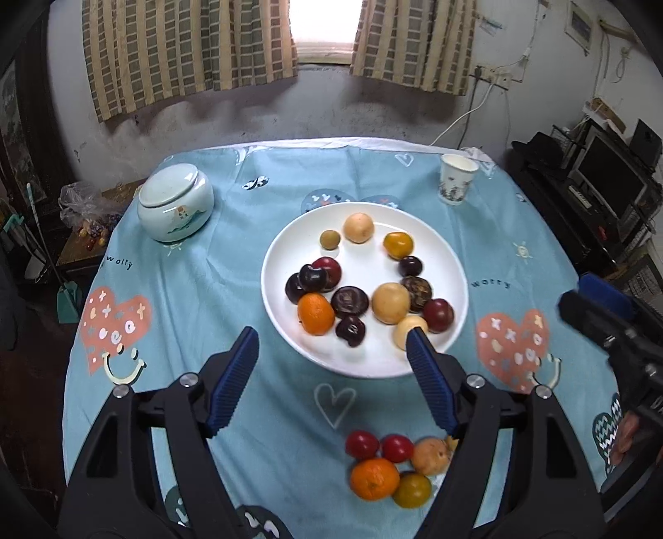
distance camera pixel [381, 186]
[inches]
17.8in.
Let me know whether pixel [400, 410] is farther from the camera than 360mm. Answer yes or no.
No.
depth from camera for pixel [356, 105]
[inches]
35.0in.
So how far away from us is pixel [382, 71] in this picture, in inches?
27.1in.
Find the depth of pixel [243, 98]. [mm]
804mm.
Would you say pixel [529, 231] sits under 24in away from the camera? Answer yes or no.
Yes.
